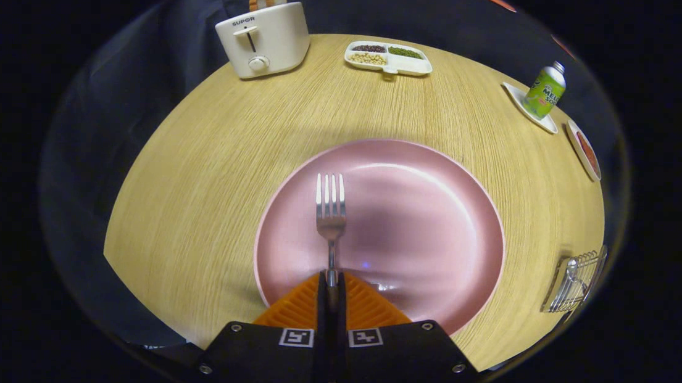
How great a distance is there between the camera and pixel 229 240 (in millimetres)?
176

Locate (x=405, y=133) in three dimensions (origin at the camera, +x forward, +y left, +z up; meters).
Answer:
(0.227, -0.078, 0.080)

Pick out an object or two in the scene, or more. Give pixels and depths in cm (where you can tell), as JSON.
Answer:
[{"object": "table", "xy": [210, 168], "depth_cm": 21.6}, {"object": "pink plate", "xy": [427, 211], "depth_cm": 17.5}, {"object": "fork", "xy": [331, 211], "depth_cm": 16.3}, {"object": "wire cutlery holder", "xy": [574, 279]}]

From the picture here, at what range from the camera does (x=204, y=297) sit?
0.148 meters

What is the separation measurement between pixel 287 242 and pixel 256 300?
7.6cm

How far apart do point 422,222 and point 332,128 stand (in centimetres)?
16.0

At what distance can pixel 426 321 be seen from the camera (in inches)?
2.58

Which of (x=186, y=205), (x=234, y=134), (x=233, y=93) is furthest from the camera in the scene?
(x=233, y=93)

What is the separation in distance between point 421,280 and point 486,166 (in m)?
0.174

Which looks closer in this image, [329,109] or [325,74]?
[329,109]

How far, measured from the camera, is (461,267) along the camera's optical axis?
149mm

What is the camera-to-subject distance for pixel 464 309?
0.119 metres

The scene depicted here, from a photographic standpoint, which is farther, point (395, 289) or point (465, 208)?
point (465, 208)

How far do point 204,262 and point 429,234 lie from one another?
0.228m

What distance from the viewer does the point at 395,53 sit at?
0.304 m

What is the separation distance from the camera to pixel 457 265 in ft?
0.494

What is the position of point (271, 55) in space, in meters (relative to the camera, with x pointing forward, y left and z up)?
(0.248, 0.112, 0.263)

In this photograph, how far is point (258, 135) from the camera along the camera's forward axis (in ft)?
0.770
